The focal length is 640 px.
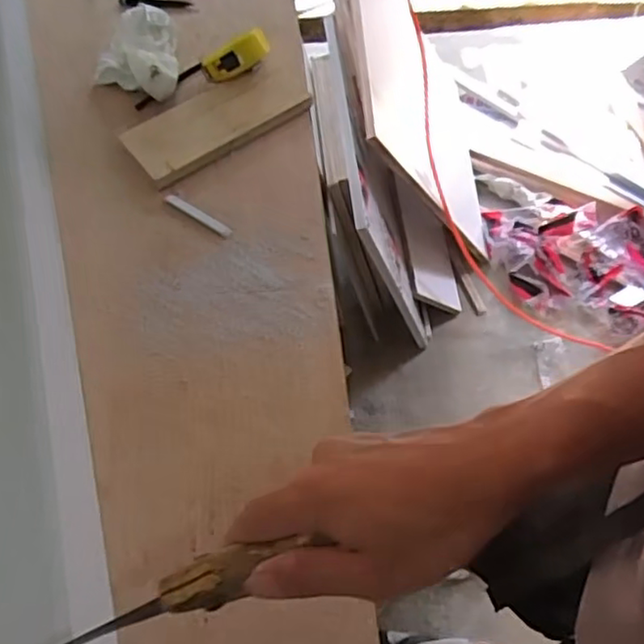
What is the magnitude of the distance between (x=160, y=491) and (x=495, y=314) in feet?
4.072

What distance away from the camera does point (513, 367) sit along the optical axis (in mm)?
1573

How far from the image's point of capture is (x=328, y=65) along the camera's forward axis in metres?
1.322

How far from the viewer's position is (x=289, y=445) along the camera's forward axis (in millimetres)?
527

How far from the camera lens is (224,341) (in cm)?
57.8

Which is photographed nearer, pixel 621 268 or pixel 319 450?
pixel 319 450

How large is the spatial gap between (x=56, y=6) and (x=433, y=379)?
1097 mm

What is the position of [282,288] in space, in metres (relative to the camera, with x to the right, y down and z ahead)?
(-0.037, -0.032, 0.603)

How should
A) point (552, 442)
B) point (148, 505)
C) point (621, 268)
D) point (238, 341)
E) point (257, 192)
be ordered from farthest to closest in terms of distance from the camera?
point (621, 268)
point (257, 192)
point (238, 341)
point (148, 505)
point (552, 442)

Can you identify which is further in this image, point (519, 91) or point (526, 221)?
point (519, 91)

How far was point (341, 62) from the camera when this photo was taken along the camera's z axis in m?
1.529

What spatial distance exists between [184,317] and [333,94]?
0.902 meters

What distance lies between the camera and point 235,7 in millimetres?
846

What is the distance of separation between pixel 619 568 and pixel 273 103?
1.850 ft

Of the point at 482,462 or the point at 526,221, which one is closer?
the point at 482,462

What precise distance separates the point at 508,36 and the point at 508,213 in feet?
2.719

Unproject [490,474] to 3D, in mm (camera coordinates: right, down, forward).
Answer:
(72, 65, 275)

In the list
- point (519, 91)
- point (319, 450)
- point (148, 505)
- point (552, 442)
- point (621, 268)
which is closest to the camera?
point (552, 442)

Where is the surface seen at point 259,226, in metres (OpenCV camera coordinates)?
(-0.063, -0.096, 0.644)

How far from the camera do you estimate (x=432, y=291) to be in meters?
1.549

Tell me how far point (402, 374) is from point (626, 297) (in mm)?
606

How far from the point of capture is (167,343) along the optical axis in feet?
1.886

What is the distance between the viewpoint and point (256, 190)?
0.665 m
